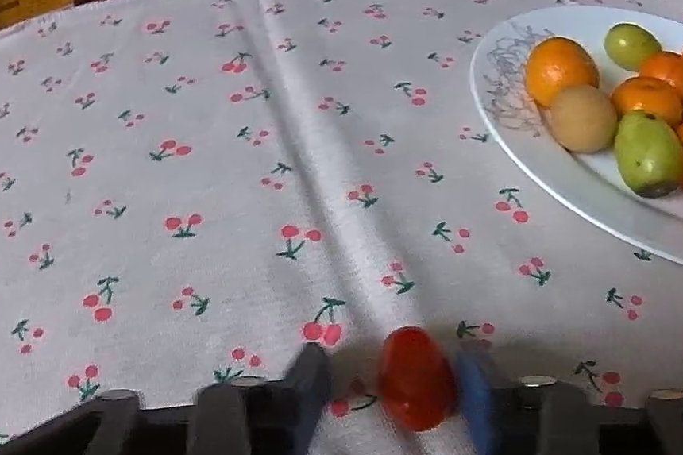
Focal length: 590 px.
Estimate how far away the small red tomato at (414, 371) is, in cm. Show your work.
Actual size ≈ 2.9 cm
Opposite edges: (408, 327), (423, 430)
Size in the image = √((423 - 408)² + (430 - 327)²) = 104 px
Distance from the camera = focal length · actual size / size in the image = 590 · 2.9 / 104 = 16.5 cm
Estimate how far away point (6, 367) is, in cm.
15.4
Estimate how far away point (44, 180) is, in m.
0.214
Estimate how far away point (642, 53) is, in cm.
27.4
